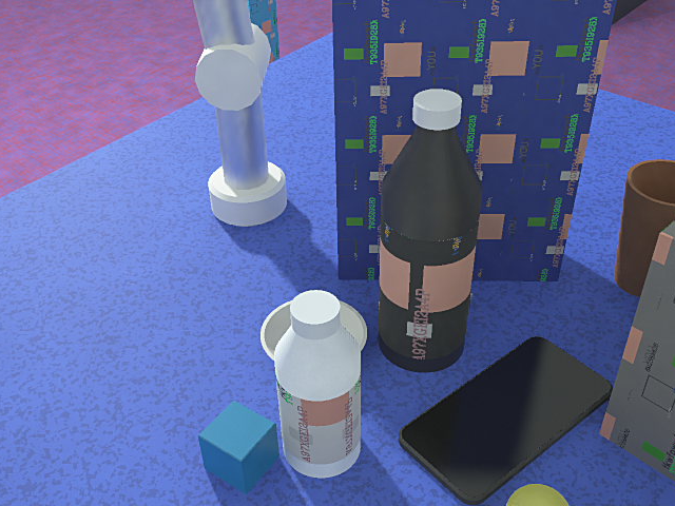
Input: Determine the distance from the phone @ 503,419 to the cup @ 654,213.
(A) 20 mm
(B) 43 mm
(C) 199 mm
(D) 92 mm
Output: (C) 199 mm
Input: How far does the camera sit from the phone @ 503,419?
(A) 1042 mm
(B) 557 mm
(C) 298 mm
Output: (B) 557 mm
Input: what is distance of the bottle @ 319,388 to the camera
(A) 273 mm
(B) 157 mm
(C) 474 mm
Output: (C) 474 mm
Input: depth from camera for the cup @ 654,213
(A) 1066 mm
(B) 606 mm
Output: (B) 606 mm
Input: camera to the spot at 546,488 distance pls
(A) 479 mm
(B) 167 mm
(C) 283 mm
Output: (A) 479 mm
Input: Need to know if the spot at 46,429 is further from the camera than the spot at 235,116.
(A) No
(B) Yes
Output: (A) No
